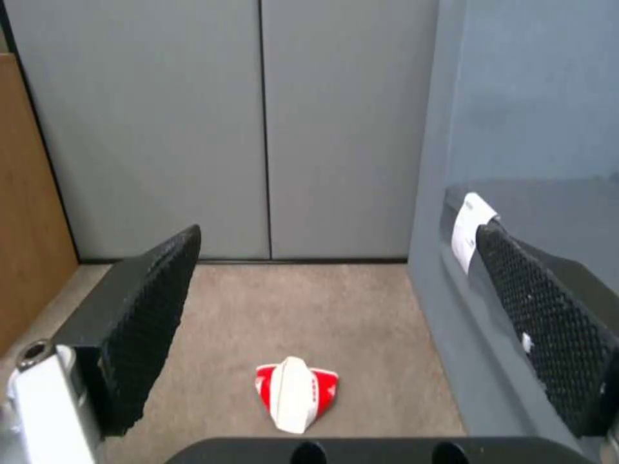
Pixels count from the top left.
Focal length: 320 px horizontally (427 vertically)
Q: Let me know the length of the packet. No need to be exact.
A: 15 cm
